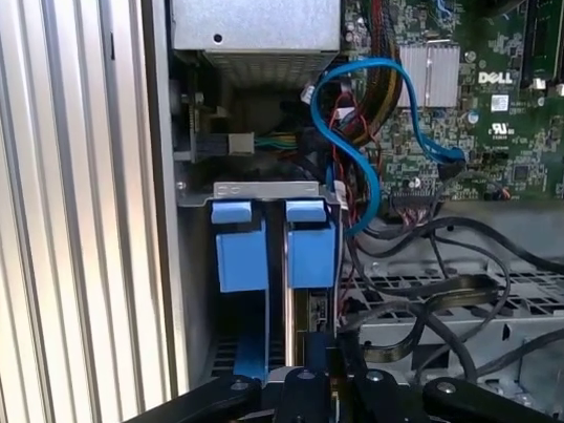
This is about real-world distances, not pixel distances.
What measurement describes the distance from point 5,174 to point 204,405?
304 millimetres

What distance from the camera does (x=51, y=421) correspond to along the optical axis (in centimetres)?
35.3

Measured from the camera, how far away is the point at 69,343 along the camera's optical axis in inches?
13.51

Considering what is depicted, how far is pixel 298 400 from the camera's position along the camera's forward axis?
0.300ft

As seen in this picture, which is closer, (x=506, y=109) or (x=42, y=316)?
(x=506, y=109)

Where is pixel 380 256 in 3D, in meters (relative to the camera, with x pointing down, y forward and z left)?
(0.037, 0.334, -0.080)

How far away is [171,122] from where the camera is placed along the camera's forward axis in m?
0.16

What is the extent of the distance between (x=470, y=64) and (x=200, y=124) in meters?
0.22

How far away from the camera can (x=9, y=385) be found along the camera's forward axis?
13.62 inches

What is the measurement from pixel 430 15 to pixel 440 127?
0.260ft

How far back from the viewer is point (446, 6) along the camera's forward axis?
291 millimetres

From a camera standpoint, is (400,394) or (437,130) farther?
(437,130)

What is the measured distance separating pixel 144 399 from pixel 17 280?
5.61 inches

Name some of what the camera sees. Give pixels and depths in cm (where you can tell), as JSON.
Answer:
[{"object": "blue cable", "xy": [363, 161]}, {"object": "disk", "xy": [312, 249], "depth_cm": 18.0}]

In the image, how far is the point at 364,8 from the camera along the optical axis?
0.760 feet

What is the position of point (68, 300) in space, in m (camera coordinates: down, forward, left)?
(0.072, 0.338, 0.173)

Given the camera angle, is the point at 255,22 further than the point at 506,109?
No

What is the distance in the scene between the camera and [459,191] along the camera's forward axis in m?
0.32
